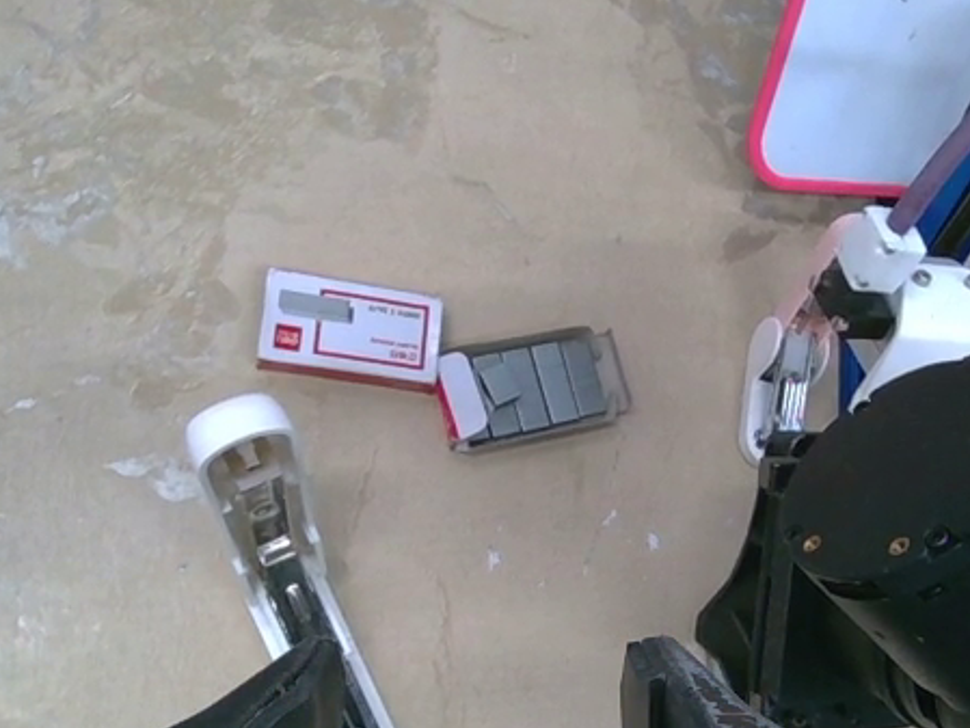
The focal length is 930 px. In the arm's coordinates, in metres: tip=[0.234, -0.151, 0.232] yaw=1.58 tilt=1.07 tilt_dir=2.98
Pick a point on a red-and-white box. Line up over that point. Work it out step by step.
Red-and-white box: pixel (355, 331)
Going straight down, the gripper lands at: (351, 685)
Gap right in the image ≈ -0.007 m
Gap up in the image ≈ 0.133 m
Image right, in the arm's axes = (cos(yaw), sin(yaw)) = (cos(1.58), sin(1.58)) = (-0.009, 1.000)
Image up, in the arm's axes = (-sin(yaw), cos(yaw)) = (-1.000, -0.009)
Move = gap right · image right + gap up · image up = -0.007 · (-0.009, 1.000) + 0.133 · (-1.000, -0.009) = (-0.133, -0.008) m
New position = tip + move = (0.234, -0.151) + (-0.133, -0.008) = (0.101, -0.159) m
Length of the move = √((-0.133)² + (-0.008)²) = 0.133 m
Already lined up (within 0.02 m)? 0.133 ≥ 0.02, so no
